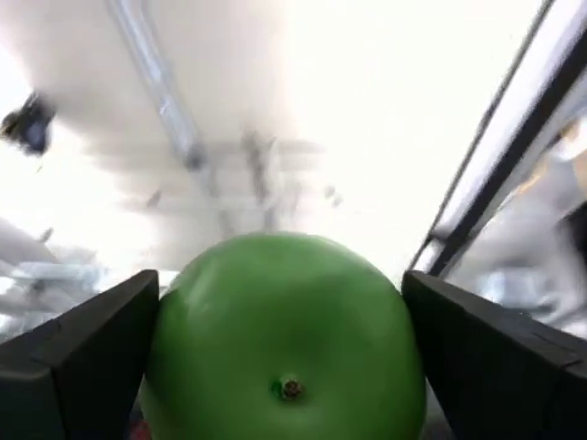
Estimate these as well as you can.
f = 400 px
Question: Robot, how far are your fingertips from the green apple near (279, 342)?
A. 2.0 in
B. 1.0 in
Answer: B

